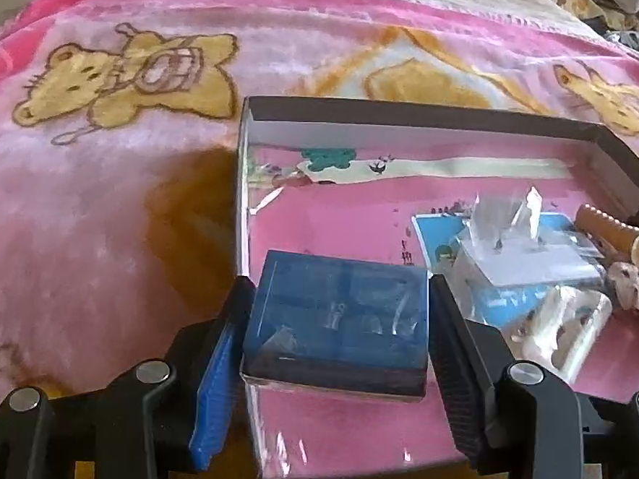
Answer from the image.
- grip width for the blue box: 41 millimeters
- the blue box distance from viewpoint: 96 millimeters
